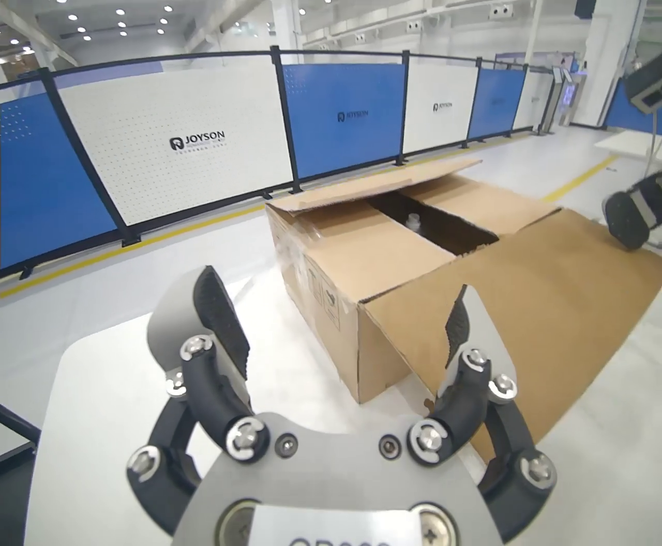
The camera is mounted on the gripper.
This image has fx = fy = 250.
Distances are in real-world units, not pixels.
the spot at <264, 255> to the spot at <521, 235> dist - 1.56 m.
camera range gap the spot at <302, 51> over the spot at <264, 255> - 0.31 m.
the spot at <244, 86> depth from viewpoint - 1.84 m.
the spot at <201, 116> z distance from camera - 1.78 m.
